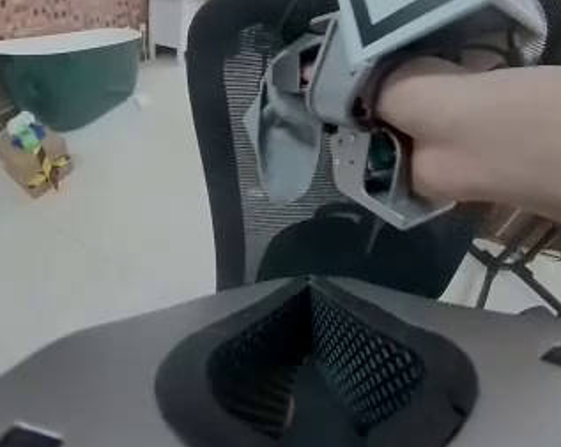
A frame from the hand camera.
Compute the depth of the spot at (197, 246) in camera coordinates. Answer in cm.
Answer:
Around 115.8 cm.
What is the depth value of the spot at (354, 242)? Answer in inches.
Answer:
It's about 15.6 in away.
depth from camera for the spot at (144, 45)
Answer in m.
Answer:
Roughly 2.152 m.
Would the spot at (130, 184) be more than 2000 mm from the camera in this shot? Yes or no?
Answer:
no
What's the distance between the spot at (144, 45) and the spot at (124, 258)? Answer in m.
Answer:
Around 2.301 m, point to point.
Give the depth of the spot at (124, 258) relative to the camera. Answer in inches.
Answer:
Estimated at 42.2 in.
